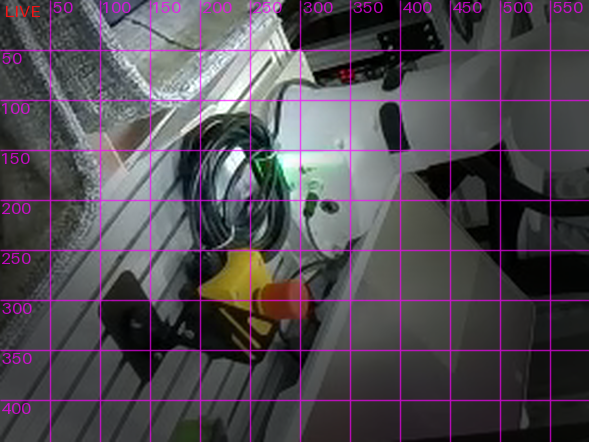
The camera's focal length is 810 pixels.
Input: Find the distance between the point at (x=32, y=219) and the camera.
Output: 13.9in
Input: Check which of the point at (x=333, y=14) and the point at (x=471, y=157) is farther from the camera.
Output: the point at (x=333, y=14)
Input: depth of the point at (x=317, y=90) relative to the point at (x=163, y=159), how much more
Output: 7.8in
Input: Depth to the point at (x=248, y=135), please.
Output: 33.8in
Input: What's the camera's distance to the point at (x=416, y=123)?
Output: 35.0in
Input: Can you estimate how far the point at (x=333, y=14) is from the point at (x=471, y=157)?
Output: 64.5in
